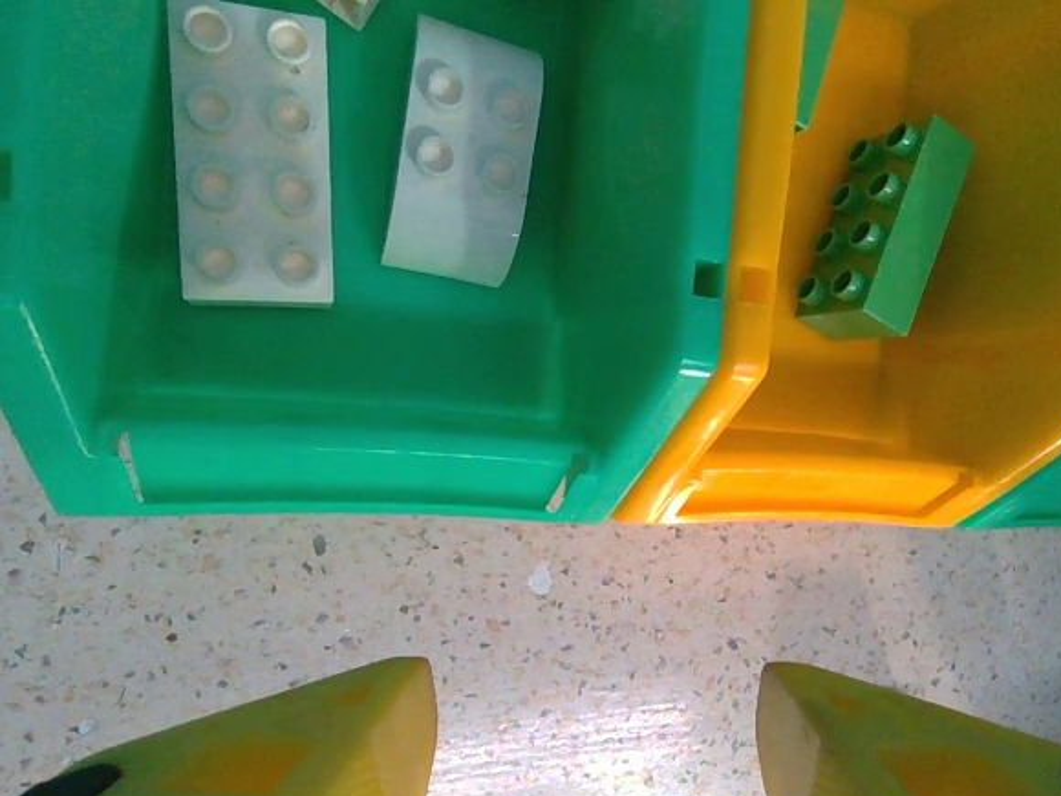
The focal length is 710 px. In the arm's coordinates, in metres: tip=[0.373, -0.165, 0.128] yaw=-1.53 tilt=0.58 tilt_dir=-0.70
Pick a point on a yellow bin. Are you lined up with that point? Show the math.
Yellow bin: at (805, 491)
Spot straight below the gripper: (432, 538)
Offset right in the image ≈ 0.095 m
Offset up in the image ≈ 0.013 m
Image right, in the arm's axes = (cos(yaw), sin(yaw)) = (cos(-1.53), sin(-1.53)) = (0.041, -0.999)
Image up, in the arm's axes = (-sin(yaw), cos(yaw)) = (0.999, 0.041)
Move = offset right × image right + offset up × image up = 0.095 × (0.041, -0.999) + 0.013 × (0.999, 0.041) = (0.017, -0.094) m
Target = tip + move = (0.373, -0.165) + (0.017, -0.094) = (0.390, -0.259) m
Distance to move = √(0.017² + (-0.094)²) = 0.096 m
Lined up (within 0.02 m)? 0.096 ≥ 0.02, so no
